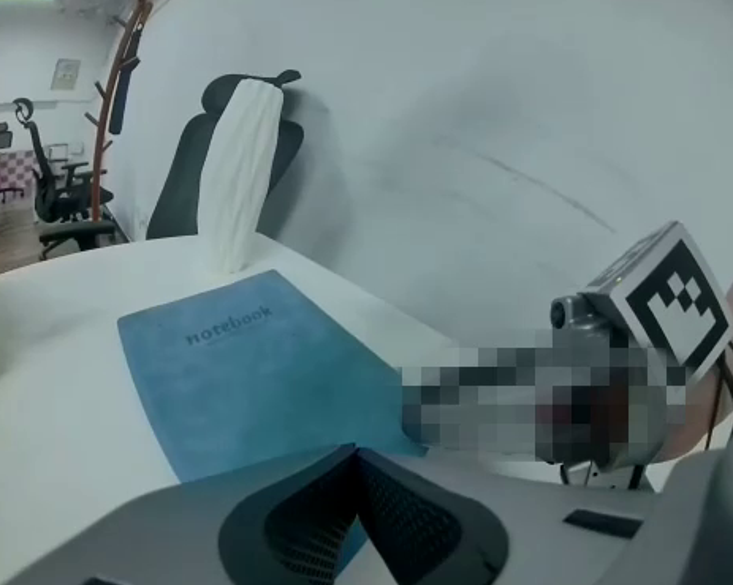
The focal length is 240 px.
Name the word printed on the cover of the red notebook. The notebook is blue rather than red, and its cover says "notebook".
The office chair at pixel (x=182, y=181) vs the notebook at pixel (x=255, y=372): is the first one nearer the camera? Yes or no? No
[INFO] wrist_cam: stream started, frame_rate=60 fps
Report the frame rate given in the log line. 60 fps
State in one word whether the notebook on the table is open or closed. Closed
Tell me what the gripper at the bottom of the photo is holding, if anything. The gripper does not appear to be holding anything.
